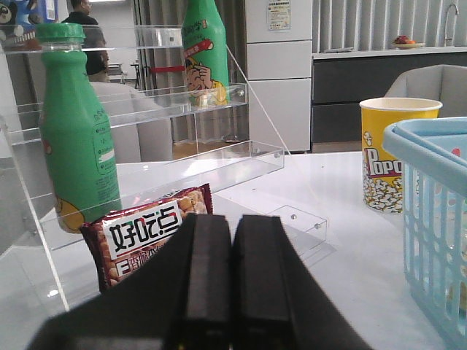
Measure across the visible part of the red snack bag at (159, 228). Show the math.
Physical size ≈ 13.4 cm
Endpoints: (93, 257), (212, 206)
Size in the image = sqrt((212 - 93)^2 + (257 - 206)^2) = 129 px
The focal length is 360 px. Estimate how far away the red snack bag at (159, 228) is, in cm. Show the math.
Distance from the camera = focal length * physical size / size in the image = 360 * 13.4 / 129 = 37.4 cm
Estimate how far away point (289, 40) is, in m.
3.227
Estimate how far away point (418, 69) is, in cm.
164.4
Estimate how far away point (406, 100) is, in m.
0.615
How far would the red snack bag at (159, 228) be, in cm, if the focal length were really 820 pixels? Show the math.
Distance from the camera = focal length * physical size / size in the image = 820 * 13.4 / 129 = 85.2 cm
